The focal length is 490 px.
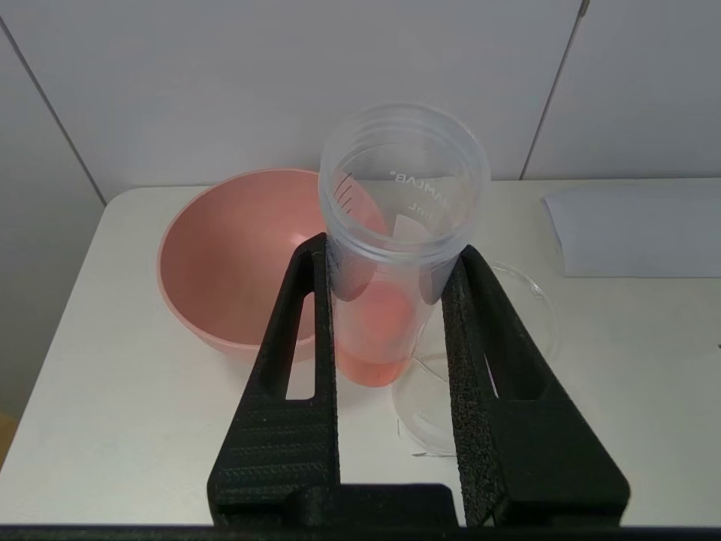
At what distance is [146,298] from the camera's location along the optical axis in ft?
1.239

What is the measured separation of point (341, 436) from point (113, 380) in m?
0.168

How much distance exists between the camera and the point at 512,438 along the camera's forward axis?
0.237ft

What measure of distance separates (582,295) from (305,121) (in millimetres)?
262

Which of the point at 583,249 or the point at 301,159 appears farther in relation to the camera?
the point at 301,159

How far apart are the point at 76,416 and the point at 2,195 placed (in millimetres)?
260

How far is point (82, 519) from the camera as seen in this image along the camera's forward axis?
11.24 inches

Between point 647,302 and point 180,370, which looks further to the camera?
point 647,302

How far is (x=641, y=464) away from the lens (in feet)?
1.010

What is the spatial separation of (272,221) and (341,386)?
137 mm

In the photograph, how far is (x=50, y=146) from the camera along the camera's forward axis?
0.406 metres

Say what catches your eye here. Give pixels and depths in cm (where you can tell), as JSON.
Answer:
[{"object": "tube", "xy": [365, 330], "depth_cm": 12.8}, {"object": "beaker", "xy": [402, 225]}]

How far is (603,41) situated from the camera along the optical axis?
357 millimetres

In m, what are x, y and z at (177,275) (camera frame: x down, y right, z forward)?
(0.003, -0.122, 0.320)

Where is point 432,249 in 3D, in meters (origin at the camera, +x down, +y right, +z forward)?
(-0.004, 0.014, 0.094)

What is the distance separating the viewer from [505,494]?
66 millimetres

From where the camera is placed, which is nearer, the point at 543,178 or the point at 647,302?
the point at 647,302

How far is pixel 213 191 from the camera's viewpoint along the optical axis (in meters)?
0.345
